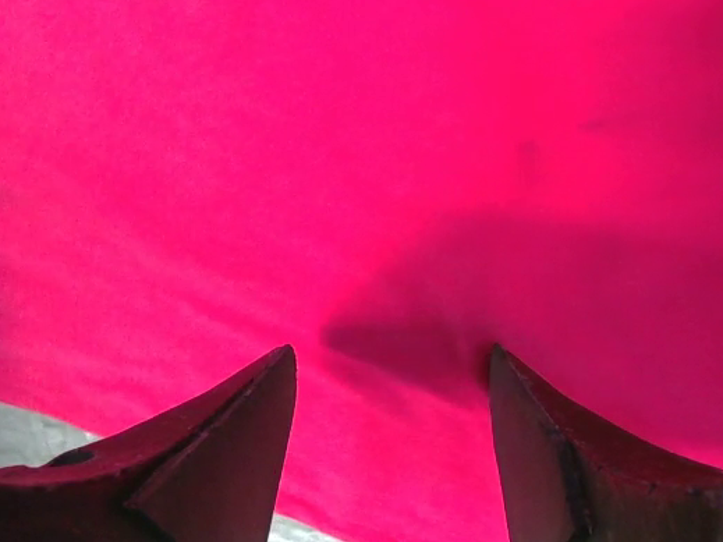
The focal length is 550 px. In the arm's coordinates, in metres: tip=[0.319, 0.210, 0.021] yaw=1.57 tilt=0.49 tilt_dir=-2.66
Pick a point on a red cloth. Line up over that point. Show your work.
Red cloth: pixel (393, 167)
Spot straight below the gripper: (396, 348)
Gap right in the image ≈ 0.001 m
Gap up in the image ≈ 0.051 m
Image right, in the arm's axes = (cos(yaw), sin(yaw)) = (cos(1.57), sin(1.57)) = (0.001, 1.000)
Image up, in the arm's axes = (-sin(yaw), cos(yaw)) = (-1.000, 0.001)
Move = gap right × image right + gap up × image up = 0.001 × (0.001, 1.000) + 0.051 × (-1.000, 0.001) = (-0.051, 0.001) m
Goal = tip + move = (0.319, 0.210) + (-0.051, 0.001) = (0.268, 0.211) m
Distance to move = √((-0.051)² + 0.001²) = 0.051 m
Lined up before the move (within 0.02 m)? 0.051 ≥ 0.02, so no
